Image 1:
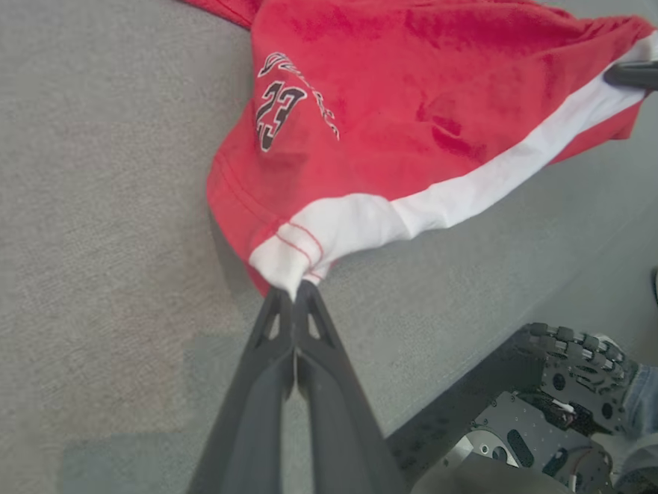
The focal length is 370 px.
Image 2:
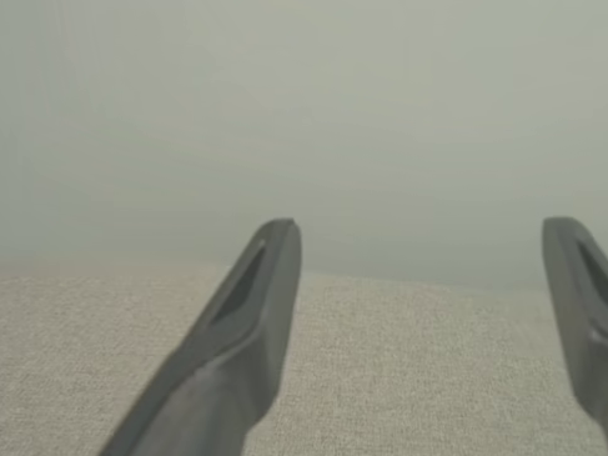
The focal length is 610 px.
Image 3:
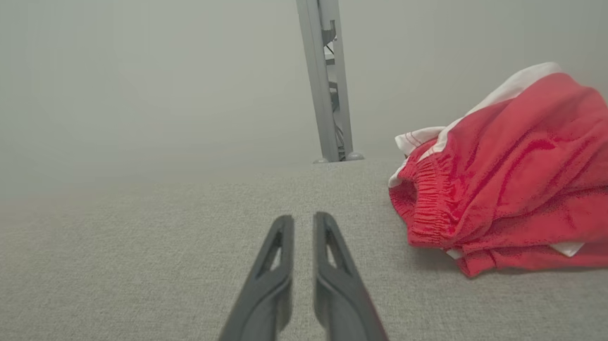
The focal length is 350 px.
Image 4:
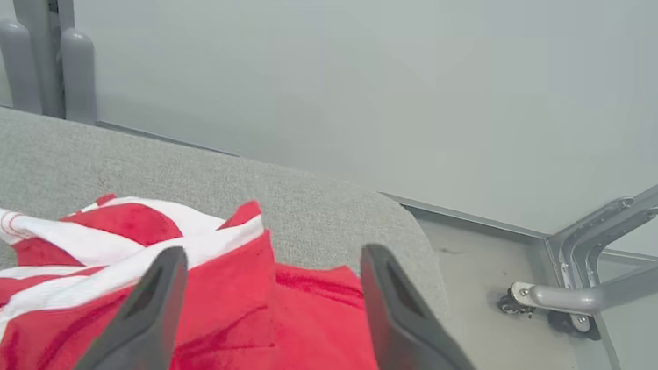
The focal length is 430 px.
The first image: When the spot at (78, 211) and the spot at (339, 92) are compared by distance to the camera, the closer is the spot at (78, 211).
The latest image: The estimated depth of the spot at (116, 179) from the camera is 12 in.
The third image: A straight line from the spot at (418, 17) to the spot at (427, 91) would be 5 in long.
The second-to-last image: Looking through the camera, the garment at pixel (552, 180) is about 9 in away.
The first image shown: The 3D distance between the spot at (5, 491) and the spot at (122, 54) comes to 10 in.
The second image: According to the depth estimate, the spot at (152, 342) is 16 in from the camera.
